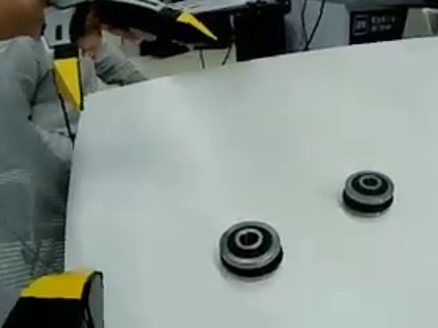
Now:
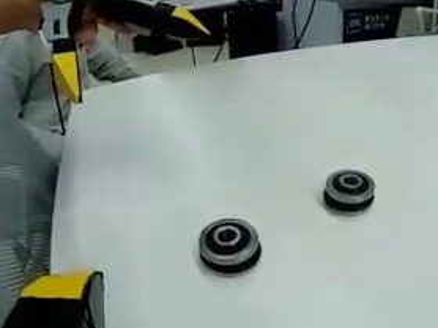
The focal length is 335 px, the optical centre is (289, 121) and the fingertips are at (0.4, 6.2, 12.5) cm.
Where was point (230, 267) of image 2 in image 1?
[251, 271]
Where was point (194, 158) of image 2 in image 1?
[207, 161]
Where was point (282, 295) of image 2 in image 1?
[300, 298]
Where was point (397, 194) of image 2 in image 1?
[415, 196]
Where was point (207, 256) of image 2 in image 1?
[228, 259]
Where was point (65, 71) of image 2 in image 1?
[66, 78]
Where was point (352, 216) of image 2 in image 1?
[371, 218]
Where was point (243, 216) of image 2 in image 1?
[265, 219]
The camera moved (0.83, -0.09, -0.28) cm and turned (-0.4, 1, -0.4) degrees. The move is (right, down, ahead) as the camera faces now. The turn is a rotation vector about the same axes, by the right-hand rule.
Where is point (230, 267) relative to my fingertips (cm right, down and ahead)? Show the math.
Match in image 1: (251, 271)
Lens distortion: too large to triangulate
Estimated depth ≈ 20.1 cm
Right of the camera ≈ -3.8 cm
Down from the camera ≈ 9.5 cm
Offset = (right, down, depth) − fingertips = (-3.8, 9.5, 20.1) − (0.4, 6.2, 12.5) = (-4.2, 3.3, 7.6) cm
Would closing now pinch that exact spot? no
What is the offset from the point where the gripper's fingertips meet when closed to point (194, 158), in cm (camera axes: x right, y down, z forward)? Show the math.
Match in image 1: (207, 161)
Lens distortion: small
Without the rotation = (207, 161) rotated by (0.4, -1, 0.4) degrees = (201, 158)
Parallax in x = 201 − 194 = 7 px, too small to triangulate
Estimated depth ≈ 33.9 cm
Right of the camera ≈ -9.9 cm
Down from the camera ≈ 3.9 cm
Offset = (right, down, depth) − fingertips = (-9.9, 3.9, 33.9) − (0.4, 6.2, 12.5) = (-10.3, -2.3, 21.4) cm
Would closing now pinch that exact spot? no
